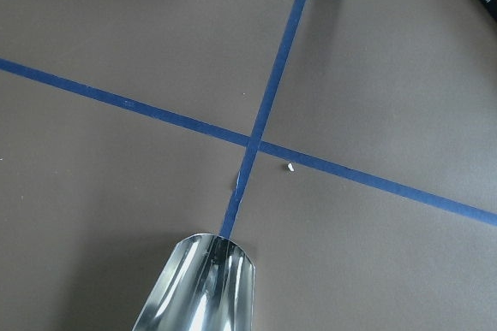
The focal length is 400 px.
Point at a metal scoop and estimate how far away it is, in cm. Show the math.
Position in the image: (193, 314)
Endpoints: (145, 302), (252, 308)
Size in the image = √((252 − 145)² + (308 − 302)²) = 107 px
Real size ≈ 8.9 cm
Distance = focal length × real size / size in the image = 400 × 8.9 / 107 = 33.3 cm
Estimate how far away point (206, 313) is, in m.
0.326
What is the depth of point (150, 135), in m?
0.359
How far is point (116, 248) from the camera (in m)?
0.352
